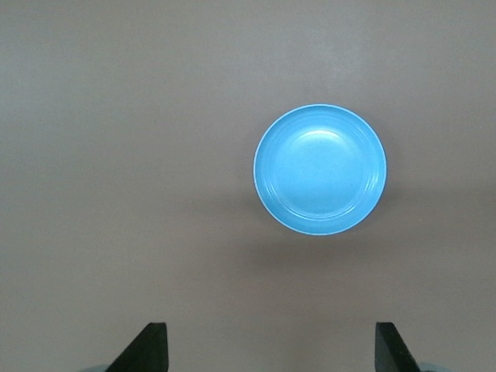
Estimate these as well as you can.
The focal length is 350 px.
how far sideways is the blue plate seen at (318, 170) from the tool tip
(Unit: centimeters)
From here, 4.7 centimeters right.
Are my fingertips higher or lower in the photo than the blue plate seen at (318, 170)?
In the photo, the fingertips appear lower than the blue plate seen at (318, 170).
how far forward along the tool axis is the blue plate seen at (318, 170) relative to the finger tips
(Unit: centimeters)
Estimated 38.9 centimeters.
